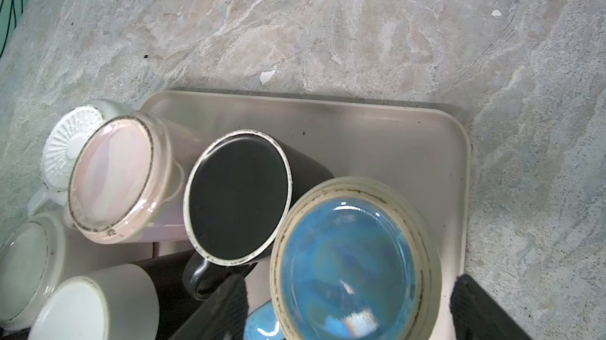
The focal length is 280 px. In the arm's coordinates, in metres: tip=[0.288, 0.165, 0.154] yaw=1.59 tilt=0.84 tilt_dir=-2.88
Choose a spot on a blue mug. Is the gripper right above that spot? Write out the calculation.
Blue mug: at (351, 307)
Going straight down, the gripper lands at: (366, 278)
Error right in the image ≈ -0.007 m
Error up in the image ≈ -0.011 m
Image right, in the arm's axes = (cos(yaw), sin(yaw)) = (cos(1.59), sin(1.59)) = (-0.019, 1.000)
Image up, in the arm's axes = (-sin(yaw), cos(yaw)) = (-1.000, -0.019)
Move = error right × image right + error up × image up = -0.007 × (-0.019, 1.000) + (-0.011) × (-1.000, -0.019) = (0.011, -0.007) m
New position = tip + move = (0.288, 0.165) + (0.011, -0.007) = (0.299, 0.158) m
Distance to move = √(0.011² + (-0.007)²) = 0.013 m
Lined up (within 0.02 m)? 0.013 < 0.02, so yes
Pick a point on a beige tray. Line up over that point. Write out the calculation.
Beige tray: at (406, 148)
Going straight down, the gripper lands at: (366, 278)
Error right in the image ≈ 0.017 m
Error up in the image ≈ 0.090 m
Image right, in the arm's axes = (cos(yaw), sin(yaw)) = (cos(1.59), sin(1.59)) = (-0.019, 1.000)
Image up, in the arm's axes = (-sin(yaw), cos(yaw)) = (-1.000, -0.019)
Move = error right × image right + error up × image up = 0.017 × (-0.019, 1.000) + 0.090 × (-1.000, -0.019) = (-0.090, 0.015) m
New position = tip + move = (0.288, 0.165) + (-0.090, 0.015) = (0.198, 0.180) m
Distance to move = √((-0.090)² + 0.015²) = 0.091 m
Lined up to begin with (within 0.02 m)? 0.091 ≥ 0.02, so no
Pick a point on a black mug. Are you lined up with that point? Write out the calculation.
Black mug: at (251, 175)
Going straight down, the gripper lands at: (366, 278)
Error right in the image ≈ -0.079 m
Error up in the image ≈ 0.054 m
Image right, in the arm's axes = (cos(yaw), sin(yaw)) = (cos(1.59), sin(1.59)) = (-0.019, 1.000)
Image up, in the arm's axes = (-sin(yaw), cos(yaw)) = (-1.000, -0.019)
Move = error right × image right + error up × image up = -0.079 × (-0.019, 1.000) + 0.054 × (-1.000, -0.019) = (-0.052, -0.080) m
New position = tip + move = (0.288, 0.165) + (-0.052, -0.080) = (0.236, 0.085) m
Distance to move = √((-0.052)² + (-0.080)²) = 0.095 m
Lined up (within 0.02 m)? 0.095 ≥ 0.02, so no
